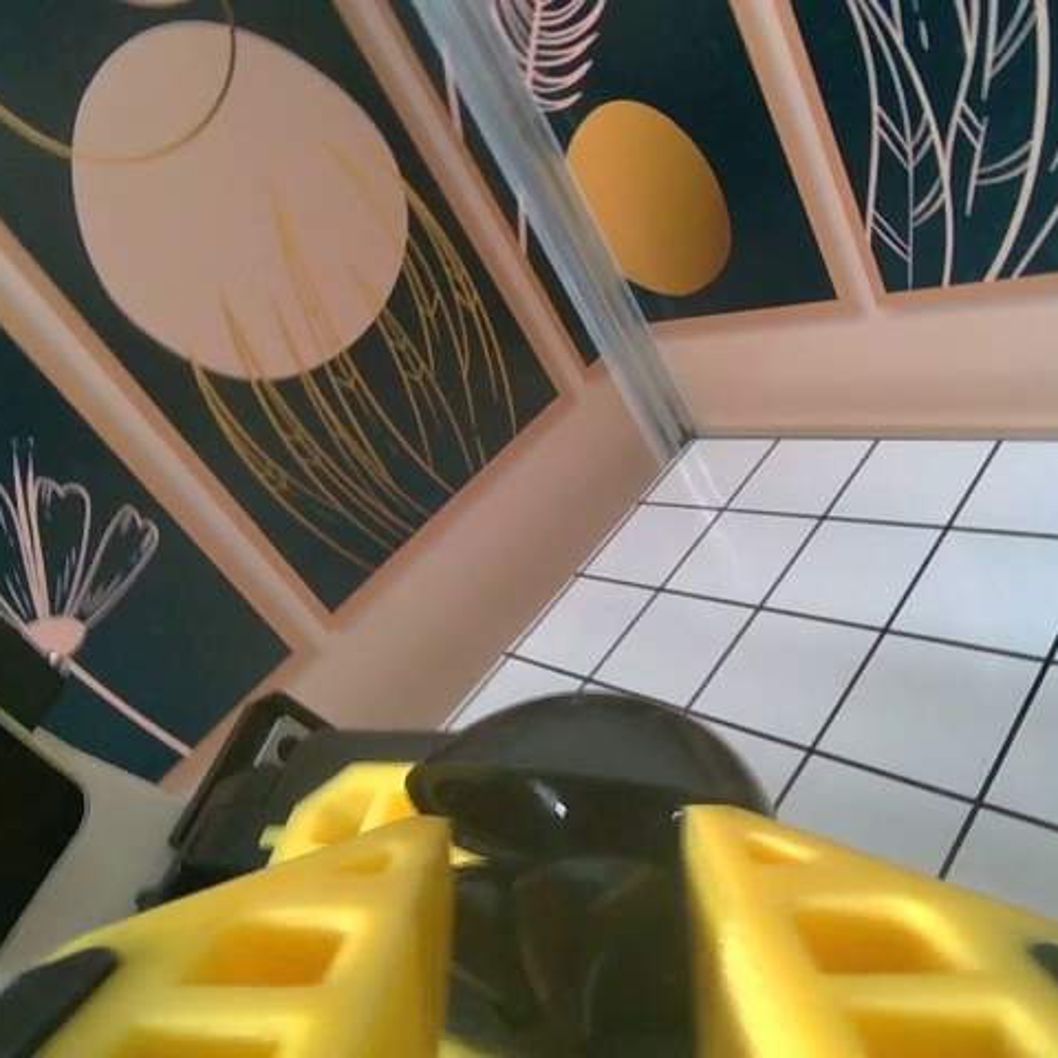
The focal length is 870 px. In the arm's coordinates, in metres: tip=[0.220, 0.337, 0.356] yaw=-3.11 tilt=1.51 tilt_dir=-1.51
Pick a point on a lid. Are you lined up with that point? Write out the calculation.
Lid: at (585, 772)
Going straight down, the gripper lands at: (574, 865)
Gap right in the picture ≈ 0.004 m
Gap up in the picture ≈ 0.008 m
Picture right, in the arm's axes = (cos(yaw), sin(yaw)) = (cos(-3.11), sin(-3.11)) = (-1.000, -0.032)
Picture up, in the arm's axes = (-sin(yaw), cos(yaw)) = (0.032, -1.000)
Move = gap right · picture right + gap up · picture up = 0.004 · (-1.000, -0.032) + 0.008 · (0.032, -1.000) = (-0.004, -0.008) m
Target = tip + move = (0.220, 0.337) + (-0.004, -0.008) = (0.216, 0.329) m
Length of the move = √((-0.004)² + (-0.008)²) = 0.009 m
Lined up (within 0.02 m)? 0.009 < 0.02, so yes
